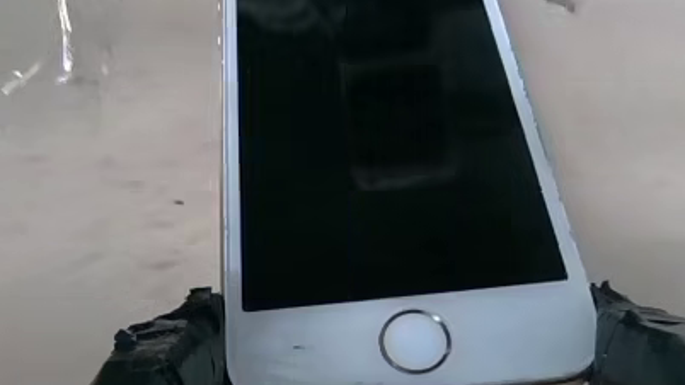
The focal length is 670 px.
As seen in the photo, which lies farther from the camera: the phone near [396, 128] or the home button near [414, 339]? -> the phone
Hey, how wide's the home button near [414, 339]? -> 1.0 centimetres
I'm wondering how far the phone near [396, 128] is from the home button near [414, 339]. -> 4.1 centimetres
